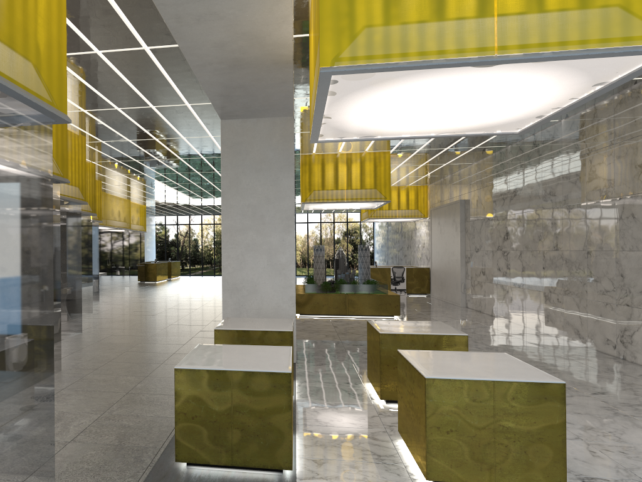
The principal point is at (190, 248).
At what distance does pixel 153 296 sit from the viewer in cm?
2875

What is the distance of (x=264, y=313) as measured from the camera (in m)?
11.8

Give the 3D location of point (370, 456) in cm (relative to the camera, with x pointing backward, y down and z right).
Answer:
(-633, 245, 211)

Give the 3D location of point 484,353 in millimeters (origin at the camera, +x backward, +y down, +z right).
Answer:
(-6668, 1293, 3651)

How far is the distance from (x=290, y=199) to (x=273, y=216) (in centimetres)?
53

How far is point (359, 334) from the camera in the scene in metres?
15.4

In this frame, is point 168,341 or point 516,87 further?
point 168,341

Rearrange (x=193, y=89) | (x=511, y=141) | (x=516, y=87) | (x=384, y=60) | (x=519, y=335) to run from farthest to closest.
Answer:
(x=511, y=141)
(x=519, y=335)
(x=193, y=89)
(x=516, y=87)
(x=384, y=60)

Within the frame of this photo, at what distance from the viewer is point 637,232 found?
36.9ft

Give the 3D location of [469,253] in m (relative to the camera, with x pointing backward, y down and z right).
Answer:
(-22.10, 0.17, 11.52)

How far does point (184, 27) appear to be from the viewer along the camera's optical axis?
7.01 metres

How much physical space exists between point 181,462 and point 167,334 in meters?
9.68

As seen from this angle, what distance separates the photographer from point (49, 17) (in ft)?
18.0

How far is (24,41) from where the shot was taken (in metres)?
4.96

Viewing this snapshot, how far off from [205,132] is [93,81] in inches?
207

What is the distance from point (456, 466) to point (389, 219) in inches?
1031

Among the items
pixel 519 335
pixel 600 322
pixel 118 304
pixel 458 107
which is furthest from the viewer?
pixel 118 304

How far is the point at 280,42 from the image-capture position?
7509mm

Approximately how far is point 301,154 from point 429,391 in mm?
14815

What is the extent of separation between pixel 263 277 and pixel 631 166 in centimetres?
822

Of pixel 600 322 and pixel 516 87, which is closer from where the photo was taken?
pixel 516 87

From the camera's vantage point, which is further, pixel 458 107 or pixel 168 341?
pixel 168 341

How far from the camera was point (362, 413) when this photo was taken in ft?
26.2
